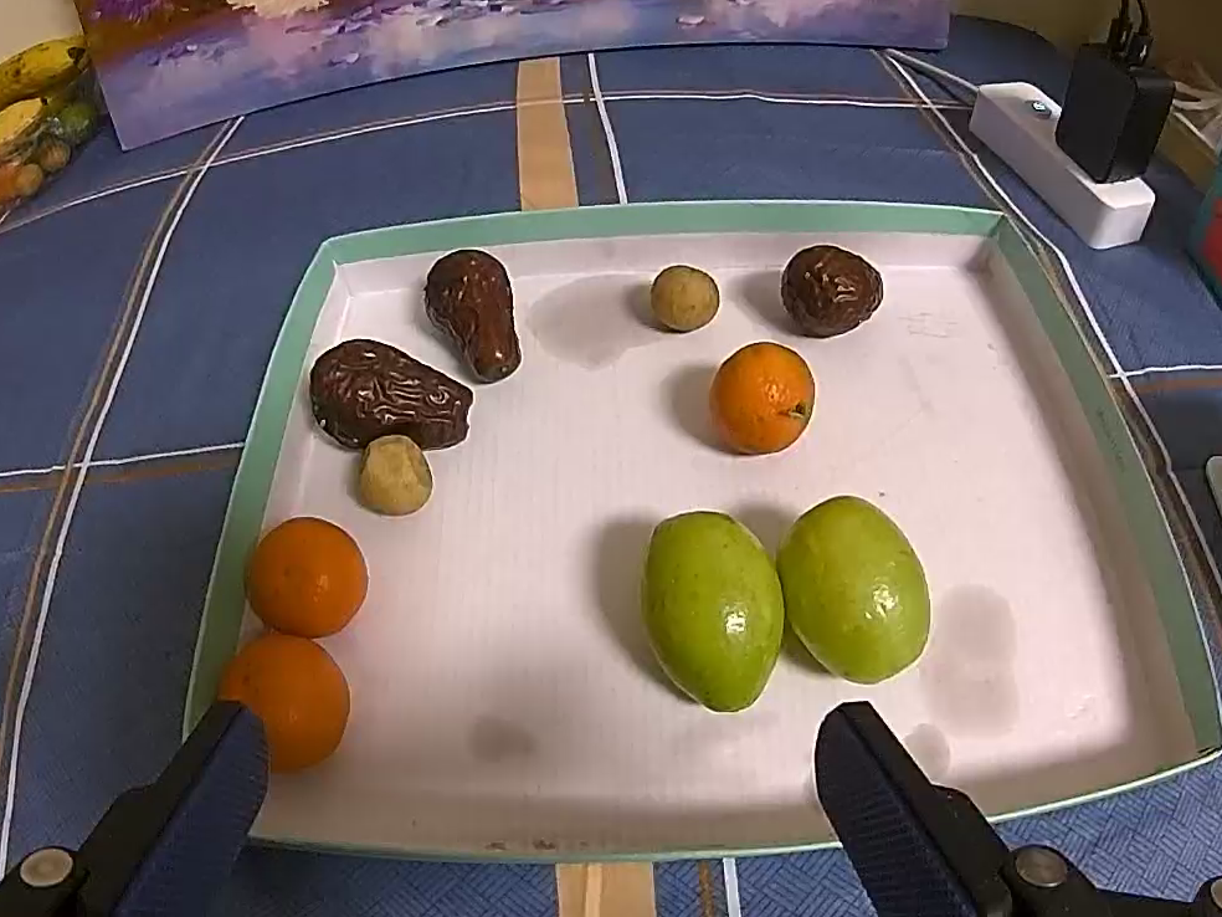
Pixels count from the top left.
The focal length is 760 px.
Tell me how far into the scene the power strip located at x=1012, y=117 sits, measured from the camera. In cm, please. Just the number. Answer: 30.6
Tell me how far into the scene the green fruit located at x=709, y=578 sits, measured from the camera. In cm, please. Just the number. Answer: 18.3
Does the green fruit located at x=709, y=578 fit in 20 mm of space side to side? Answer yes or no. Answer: no
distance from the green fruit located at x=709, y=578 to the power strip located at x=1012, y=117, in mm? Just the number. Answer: 329
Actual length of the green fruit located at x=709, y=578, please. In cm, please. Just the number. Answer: 5.0
